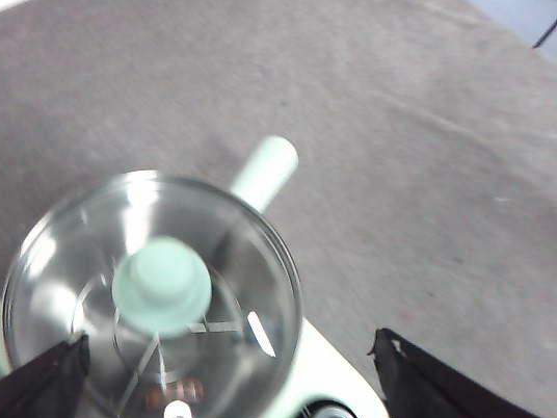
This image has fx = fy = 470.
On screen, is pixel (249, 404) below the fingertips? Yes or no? Yes
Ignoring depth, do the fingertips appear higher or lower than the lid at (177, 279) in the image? Lower
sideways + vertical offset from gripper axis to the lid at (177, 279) Left: 2.7 centimeters, down: 2.8 centimeters
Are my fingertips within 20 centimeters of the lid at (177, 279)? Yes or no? Yes
